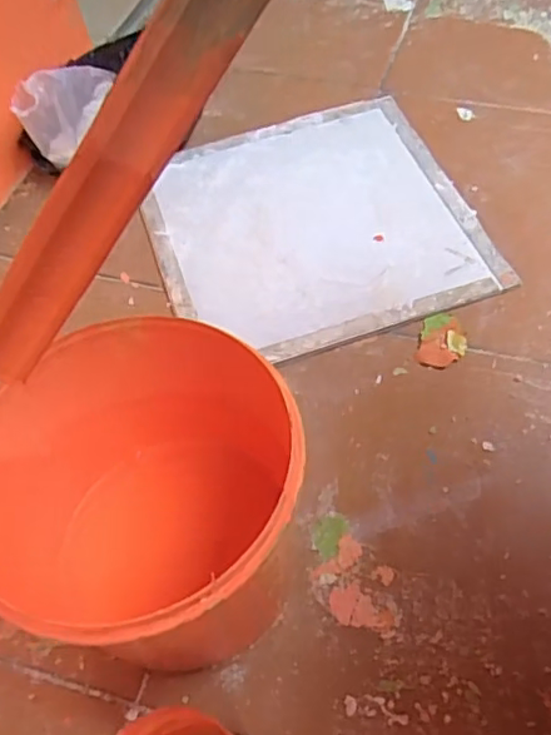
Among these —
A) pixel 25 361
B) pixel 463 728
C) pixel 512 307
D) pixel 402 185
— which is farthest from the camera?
pixel 402 185

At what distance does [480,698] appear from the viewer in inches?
20.24

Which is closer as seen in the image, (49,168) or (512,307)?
(512,307)

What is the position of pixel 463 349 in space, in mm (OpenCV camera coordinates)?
(193, -17, 701)

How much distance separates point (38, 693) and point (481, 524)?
38.9cm

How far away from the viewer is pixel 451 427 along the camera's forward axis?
0.653 meters

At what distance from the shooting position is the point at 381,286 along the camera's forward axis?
0.750m

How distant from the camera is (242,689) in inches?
21.16

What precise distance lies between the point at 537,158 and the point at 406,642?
630mm

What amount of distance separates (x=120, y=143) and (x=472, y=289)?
531 millimetres

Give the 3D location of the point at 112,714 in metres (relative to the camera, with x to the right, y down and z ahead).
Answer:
(-0.125, 0.269, 0.542)

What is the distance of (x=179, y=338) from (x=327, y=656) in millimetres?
274

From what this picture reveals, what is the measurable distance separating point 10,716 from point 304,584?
251 mm

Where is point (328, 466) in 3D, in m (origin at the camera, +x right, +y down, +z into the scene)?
(0.051, 0.092, 0.639)

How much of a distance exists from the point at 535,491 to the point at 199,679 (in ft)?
1.072

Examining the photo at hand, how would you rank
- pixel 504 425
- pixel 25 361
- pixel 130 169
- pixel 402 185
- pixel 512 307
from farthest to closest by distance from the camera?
pixel 402 185, pixel 512 307, pixel 504 425, pixel 25 361, pixel 130 169

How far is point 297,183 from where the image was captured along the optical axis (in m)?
0.865

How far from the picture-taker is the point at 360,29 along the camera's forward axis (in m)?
1.089

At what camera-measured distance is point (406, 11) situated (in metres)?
1.101

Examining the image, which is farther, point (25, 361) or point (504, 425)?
point (504, 425)

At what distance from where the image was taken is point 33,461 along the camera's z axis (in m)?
0.537

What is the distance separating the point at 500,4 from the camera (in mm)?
1086

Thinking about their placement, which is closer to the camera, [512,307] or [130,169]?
[130,169]
